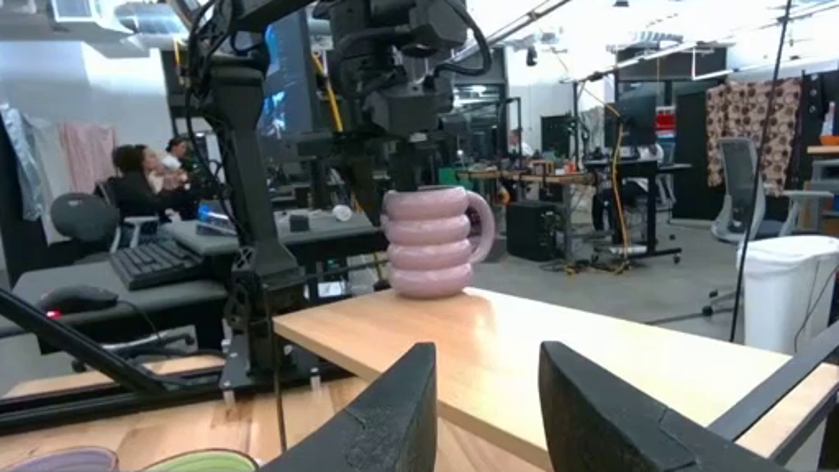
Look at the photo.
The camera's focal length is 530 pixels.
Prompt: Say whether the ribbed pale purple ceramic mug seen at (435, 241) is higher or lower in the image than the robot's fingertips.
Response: Higher.

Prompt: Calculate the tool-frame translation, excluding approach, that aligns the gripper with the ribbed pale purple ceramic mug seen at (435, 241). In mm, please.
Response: Left 19 mm, then down 101 mm.

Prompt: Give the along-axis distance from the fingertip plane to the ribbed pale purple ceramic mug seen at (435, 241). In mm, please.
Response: 398 mm.

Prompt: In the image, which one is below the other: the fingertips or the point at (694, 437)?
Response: The point at (694, 437).

